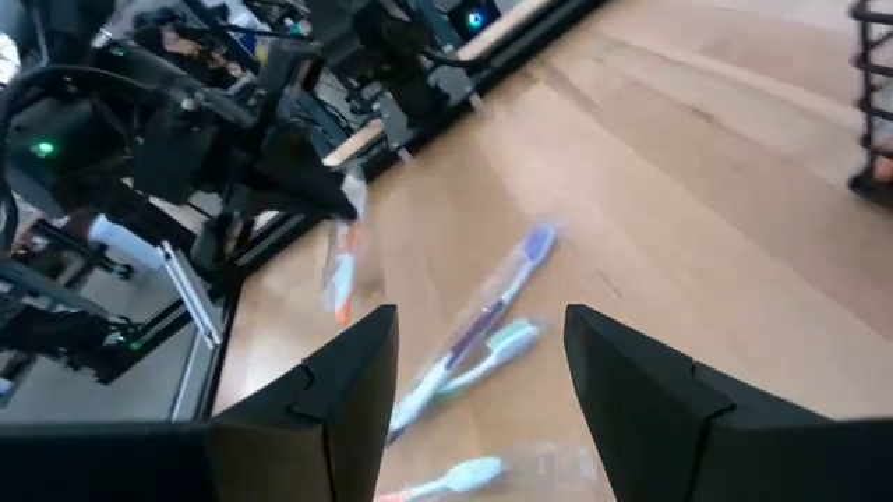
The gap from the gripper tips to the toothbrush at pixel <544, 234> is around 23 centimeters.
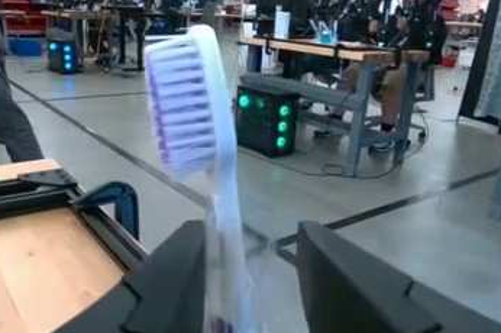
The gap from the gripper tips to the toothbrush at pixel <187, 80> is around 4 centimeters.
